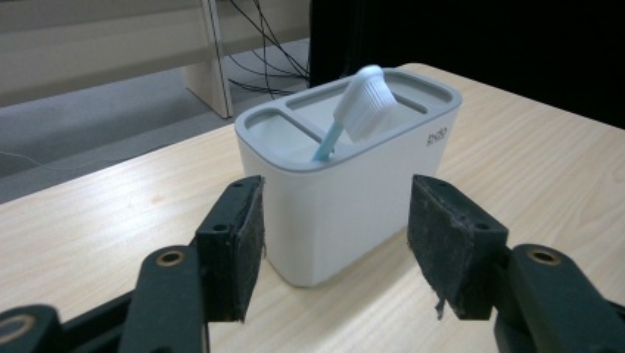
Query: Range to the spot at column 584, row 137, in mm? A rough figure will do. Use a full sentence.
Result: Looking through the camera, the spot at column 584, row 137 is about 384mm away.
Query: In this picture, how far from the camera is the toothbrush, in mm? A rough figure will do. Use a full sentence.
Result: The distance between the lens and the toothbrush is 137mm.
